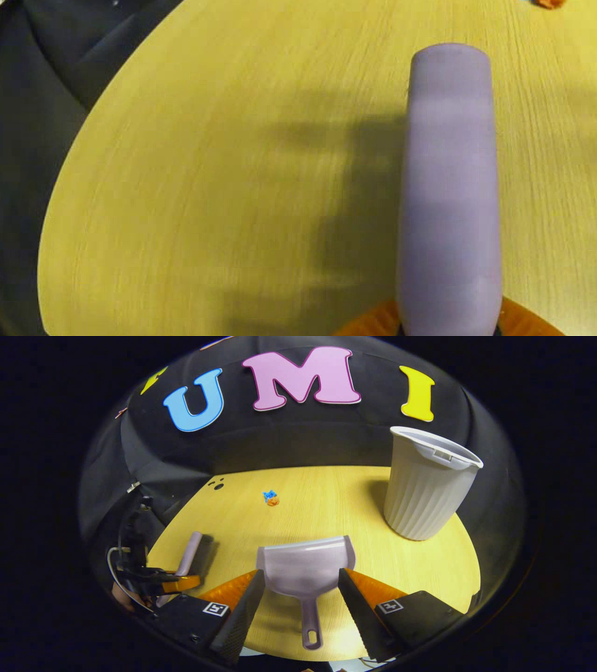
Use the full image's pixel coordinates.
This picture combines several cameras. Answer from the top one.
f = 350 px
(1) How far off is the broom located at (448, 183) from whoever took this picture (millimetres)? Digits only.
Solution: 106
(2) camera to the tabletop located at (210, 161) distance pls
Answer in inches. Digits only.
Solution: 10
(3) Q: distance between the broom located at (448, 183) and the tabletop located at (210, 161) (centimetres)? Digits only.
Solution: 19
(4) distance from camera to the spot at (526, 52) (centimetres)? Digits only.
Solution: 22
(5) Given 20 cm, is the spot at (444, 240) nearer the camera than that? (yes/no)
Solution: Yes.
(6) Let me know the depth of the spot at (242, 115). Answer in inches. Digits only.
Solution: 11
